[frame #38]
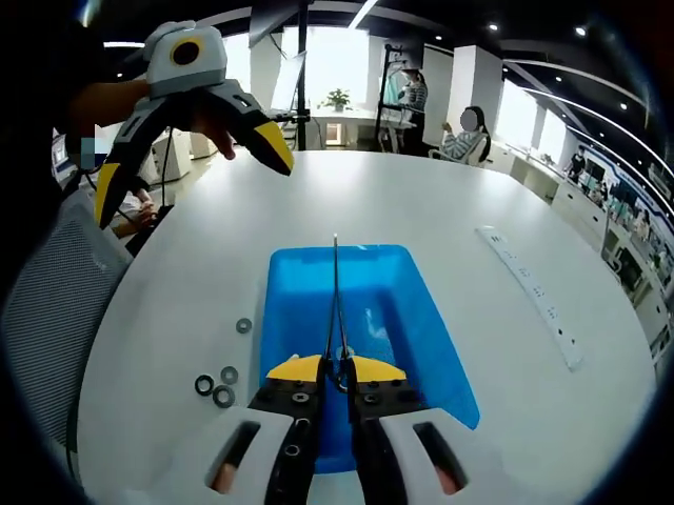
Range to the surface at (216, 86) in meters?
About 0.136 m
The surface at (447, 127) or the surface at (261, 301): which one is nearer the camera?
The surface at (261, 301)
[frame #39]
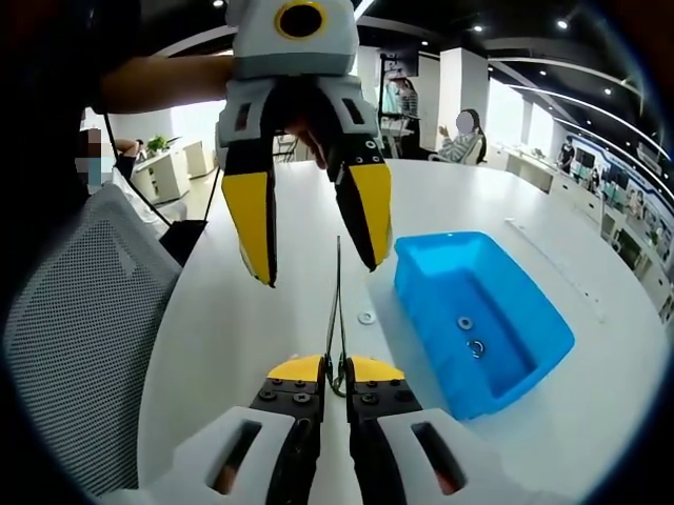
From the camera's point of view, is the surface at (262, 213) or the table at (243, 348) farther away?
The table at (243, 348)
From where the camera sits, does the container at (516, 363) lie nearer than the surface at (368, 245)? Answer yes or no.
No
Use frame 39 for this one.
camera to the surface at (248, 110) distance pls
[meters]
About 0.093 m
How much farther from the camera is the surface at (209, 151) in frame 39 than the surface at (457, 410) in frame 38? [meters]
3.213 m
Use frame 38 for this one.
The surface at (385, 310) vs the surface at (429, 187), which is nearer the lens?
The surface at (385, 310)
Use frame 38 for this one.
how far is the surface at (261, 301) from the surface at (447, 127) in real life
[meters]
About 2.091 m
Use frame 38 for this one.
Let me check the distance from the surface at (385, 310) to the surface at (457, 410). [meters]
About 0.120 m
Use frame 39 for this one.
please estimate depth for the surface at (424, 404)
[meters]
About 0.127 m
